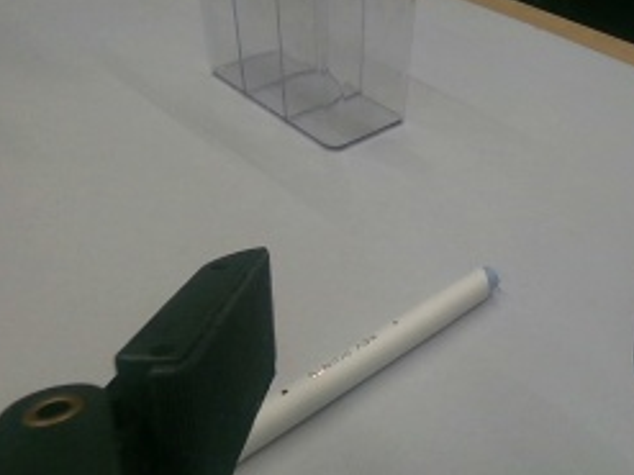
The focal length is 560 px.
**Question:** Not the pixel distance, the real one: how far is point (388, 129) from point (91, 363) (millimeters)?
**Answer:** 201 mm

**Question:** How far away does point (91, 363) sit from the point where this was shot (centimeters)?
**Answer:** 20.5 cm

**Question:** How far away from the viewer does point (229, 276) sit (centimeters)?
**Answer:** 9.0 cm

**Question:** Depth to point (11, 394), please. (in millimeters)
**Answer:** 196 mm

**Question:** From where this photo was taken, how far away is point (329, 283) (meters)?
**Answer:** 0.232 m

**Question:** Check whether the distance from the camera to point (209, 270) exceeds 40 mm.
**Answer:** yes

